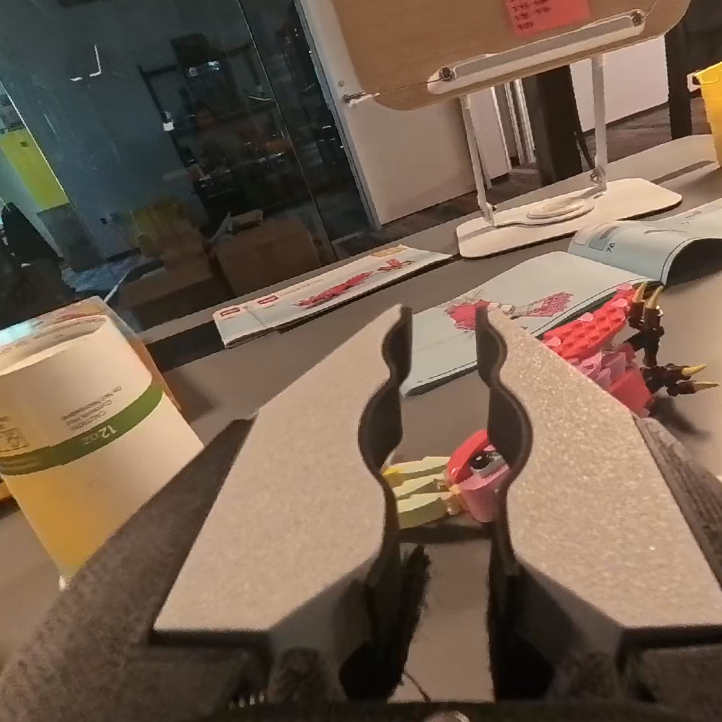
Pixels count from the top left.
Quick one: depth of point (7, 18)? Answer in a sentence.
It's 4.74 m away.
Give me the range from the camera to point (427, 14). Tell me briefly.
About 0.51 m from the camera.
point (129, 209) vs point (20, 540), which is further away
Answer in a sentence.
I'd go with point (129, 209).
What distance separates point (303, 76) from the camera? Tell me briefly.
4.20 m or so.
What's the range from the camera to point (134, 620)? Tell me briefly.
0.07 m from the camera.
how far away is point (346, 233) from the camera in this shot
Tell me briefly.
4.44 m, roughly.
